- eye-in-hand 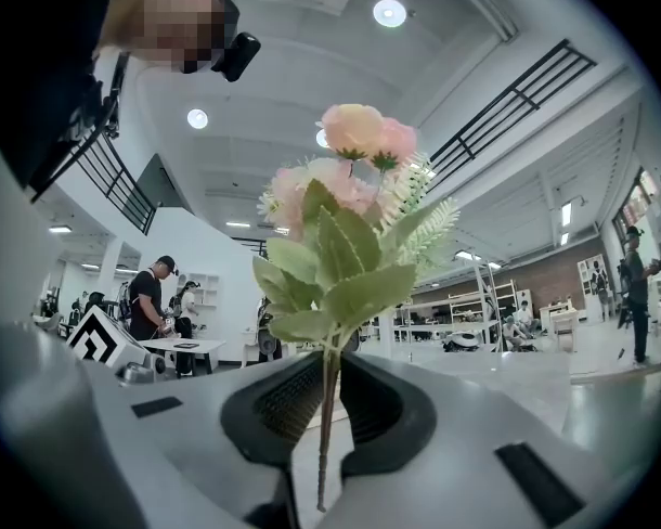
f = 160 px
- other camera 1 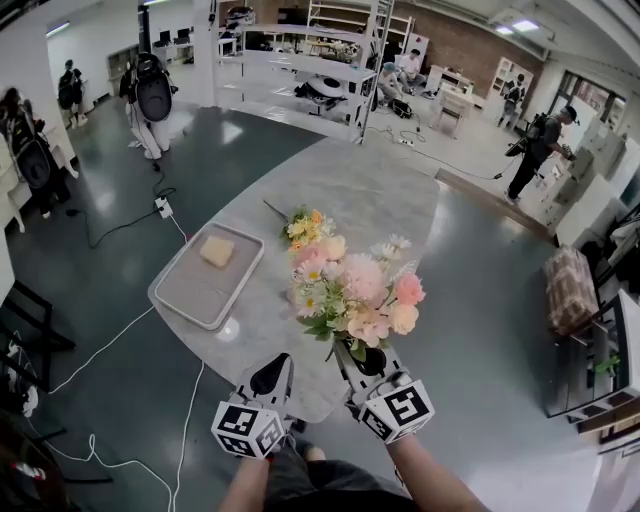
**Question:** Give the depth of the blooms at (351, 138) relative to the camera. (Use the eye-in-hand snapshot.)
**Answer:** 0.102m

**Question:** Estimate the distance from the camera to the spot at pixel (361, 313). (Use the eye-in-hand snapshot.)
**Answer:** 0.094m

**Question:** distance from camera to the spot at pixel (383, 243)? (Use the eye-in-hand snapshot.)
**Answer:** 0.102m

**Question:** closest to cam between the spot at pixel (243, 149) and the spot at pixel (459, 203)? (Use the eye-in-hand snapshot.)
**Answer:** The spot at pixel (459, 203)

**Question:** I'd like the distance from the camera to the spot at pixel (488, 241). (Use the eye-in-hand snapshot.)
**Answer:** 2.878m

